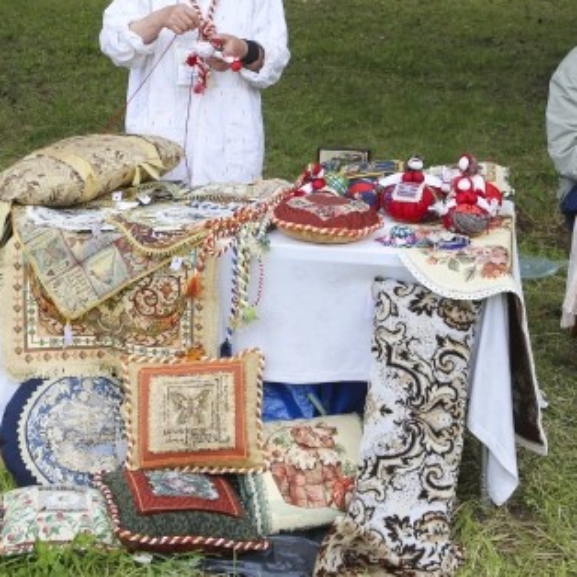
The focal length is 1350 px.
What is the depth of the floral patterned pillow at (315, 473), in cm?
372.1
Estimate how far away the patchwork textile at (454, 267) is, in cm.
362.1
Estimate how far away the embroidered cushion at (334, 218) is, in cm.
376.8
